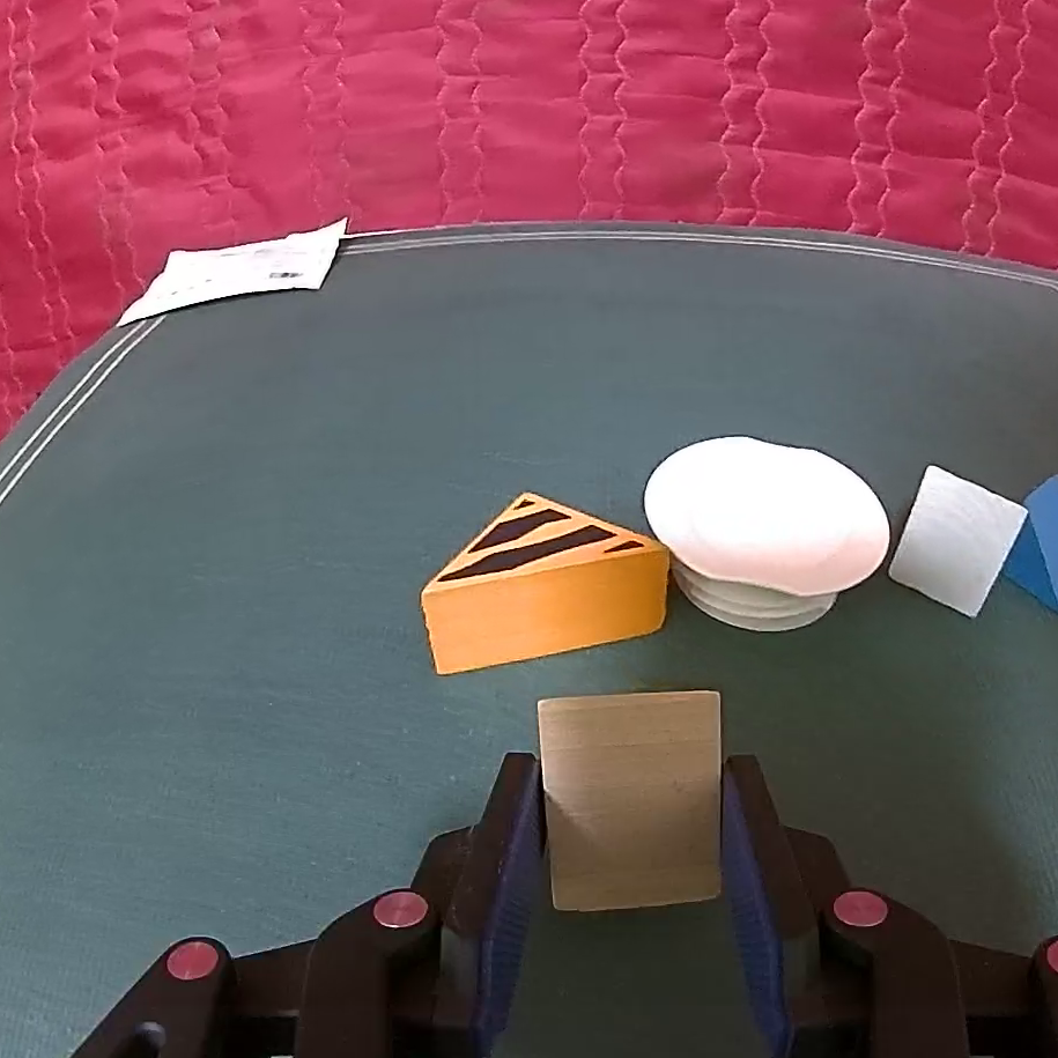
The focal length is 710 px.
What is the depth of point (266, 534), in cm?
20.7
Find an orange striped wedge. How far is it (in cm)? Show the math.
Location: (547, 600)
Edge pixels: (419, 598), (663, 549)
Size in pixels = sqrt((663 - 419)^2 + (598 - 549)^2) = 249 px
Real size: about 5.6 cm
Depth = focal length * real size / size in pixels = 710 * 5.6 / 249 = 16.0 cm
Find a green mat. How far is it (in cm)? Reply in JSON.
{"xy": [171, 701], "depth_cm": 15.7}
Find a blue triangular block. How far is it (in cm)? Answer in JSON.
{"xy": [1048, 545], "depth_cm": 19.2}
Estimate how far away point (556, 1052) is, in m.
0.108
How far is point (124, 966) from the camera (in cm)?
10.5
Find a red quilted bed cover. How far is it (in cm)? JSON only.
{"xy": [634, 7], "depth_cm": 36.4}
